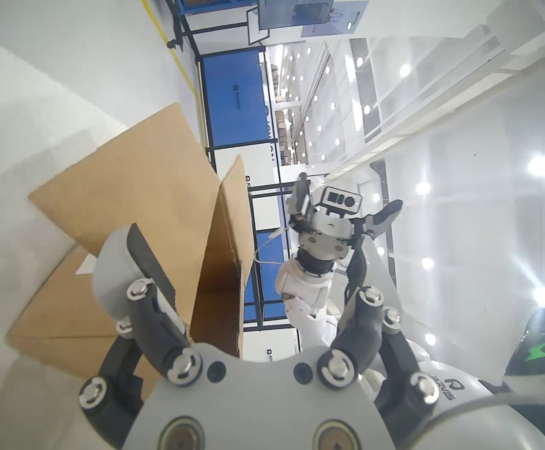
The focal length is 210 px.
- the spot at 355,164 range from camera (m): 5.16
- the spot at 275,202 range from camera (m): 3.20
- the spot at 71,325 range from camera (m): 0.15
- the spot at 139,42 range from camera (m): 1.47
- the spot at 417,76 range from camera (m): 3.59
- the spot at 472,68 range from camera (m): 3.05
